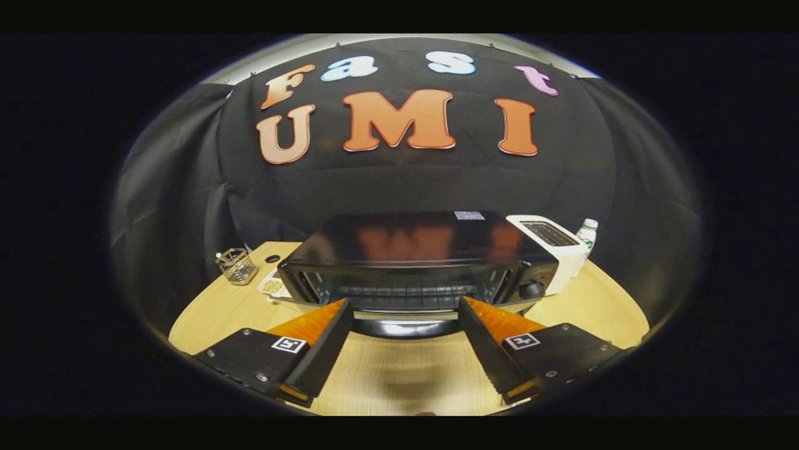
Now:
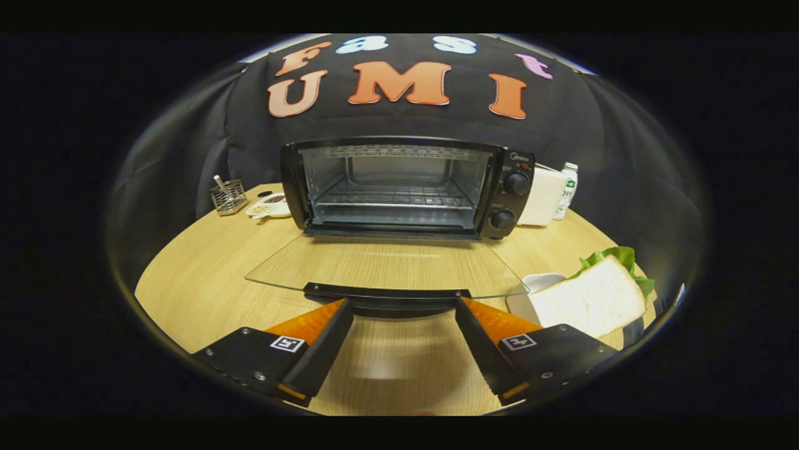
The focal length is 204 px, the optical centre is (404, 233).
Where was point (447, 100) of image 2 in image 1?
[452, 141]
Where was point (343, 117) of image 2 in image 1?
[341, 167]
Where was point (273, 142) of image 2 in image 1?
[273, 191]
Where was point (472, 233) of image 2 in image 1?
hidden
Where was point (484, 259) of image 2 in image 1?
hidden
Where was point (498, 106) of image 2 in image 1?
[508, 143]
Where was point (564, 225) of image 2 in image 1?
[579, 281]
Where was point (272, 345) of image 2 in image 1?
on the gripper
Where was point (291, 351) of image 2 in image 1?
on the gripper
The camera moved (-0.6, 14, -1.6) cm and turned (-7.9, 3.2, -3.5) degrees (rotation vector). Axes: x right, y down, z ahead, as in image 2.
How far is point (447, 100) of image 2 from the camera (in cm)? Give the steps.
Match in image 1: (452, 141)
Lens distortion: too large to triangulate
Depth ≈ 59.5 cm
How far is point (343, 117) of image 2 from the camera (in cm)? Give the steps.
Match in image 1: (341, 167)
Lens distortion: too large to triangulate
Depth ≈ 67.1 cm
